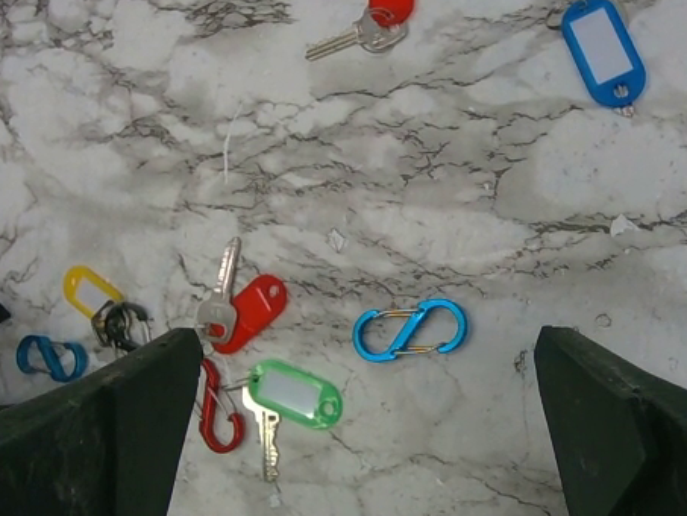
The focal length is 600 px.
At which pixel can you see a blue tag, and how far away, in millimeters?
[604, 50], 230 millimeters

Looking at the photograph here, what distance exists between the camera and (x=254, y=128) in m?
0.307

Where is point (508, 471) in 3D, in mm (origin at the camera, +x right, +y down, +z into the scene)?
(66, 85, 231)

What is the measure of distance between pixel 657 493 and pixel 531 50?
0.682 ft

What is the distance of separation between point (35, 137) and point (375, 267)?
0.803 feet

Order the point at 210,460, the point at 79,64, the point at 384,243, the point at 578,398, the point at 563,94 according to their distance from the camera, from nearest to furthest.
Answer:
the point at 578,398, the point at 563,94, the point at 384,243, the point at 210,460, the point at 79,64

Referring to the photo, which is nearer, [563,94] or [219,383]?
[563,94]

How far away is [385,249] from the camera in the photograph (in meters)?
0.266

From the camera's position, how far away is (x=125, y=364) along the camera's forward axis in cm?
11.9

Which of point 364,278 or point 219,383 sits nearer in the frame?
point 364,278

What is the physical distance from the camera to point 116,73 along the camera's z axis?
356mm

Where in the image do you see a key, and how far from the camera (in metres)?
(375, 31), 0.280 metres

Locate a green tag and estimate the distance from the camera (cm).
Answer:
[293, 393], 27.5 cm

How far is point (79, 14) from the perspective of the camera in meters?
0.376

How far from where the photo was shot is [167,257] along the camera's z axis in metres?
0.322

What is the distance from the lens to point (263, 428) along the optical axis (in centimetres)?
28.3

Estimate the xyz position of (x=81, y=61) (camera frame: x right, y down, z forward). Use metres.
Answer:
(-0.156, -0.117, 0.371)

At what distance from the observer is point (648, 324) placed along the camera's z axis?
0.214 metres

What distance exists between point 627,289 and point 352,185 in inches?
5.00

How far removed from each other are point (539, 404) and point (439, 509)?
0.061m
